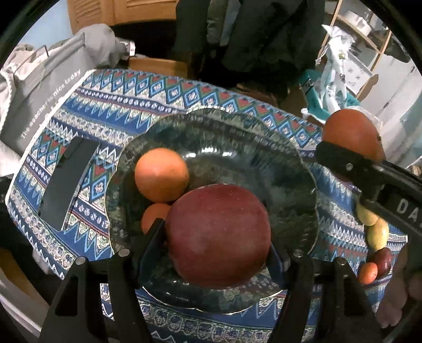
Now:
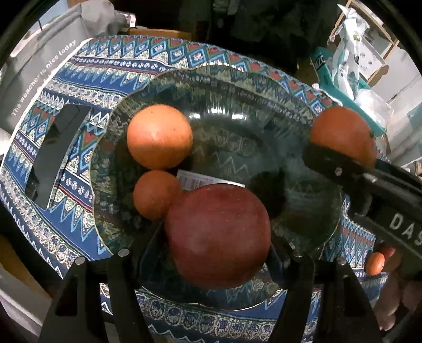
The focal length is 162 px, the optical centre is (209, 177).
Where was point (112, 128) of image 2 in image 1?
[119, 164]
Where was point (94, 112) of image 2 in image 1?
[102, 146]
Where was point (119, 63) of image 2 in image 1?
[122, 100]
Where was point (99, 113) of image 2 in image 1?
[107, 149]
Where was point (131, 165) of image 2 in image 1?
[137, 198]
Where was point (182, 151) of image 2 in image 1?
[180, 185]
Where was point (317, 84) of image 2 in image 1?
[305, 109]
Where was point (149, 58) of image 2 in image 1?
[149, 97]
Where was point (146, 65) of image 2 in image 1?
[146, 103]
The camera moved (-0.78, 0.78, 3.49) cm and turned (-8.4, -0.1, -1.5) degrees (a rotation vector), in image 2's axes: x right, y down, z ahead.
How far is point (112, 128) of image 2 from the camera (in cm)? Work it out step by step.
In image 1: (119, 164)
Lens distortion: too large to triangulate
Depth ≈ 13.3 cm
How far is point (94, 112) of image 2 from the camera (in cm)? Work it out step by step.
In image 1: (102, 146)
Lens distortion: too large to triangulate
Depth ≈ 17.8 cm
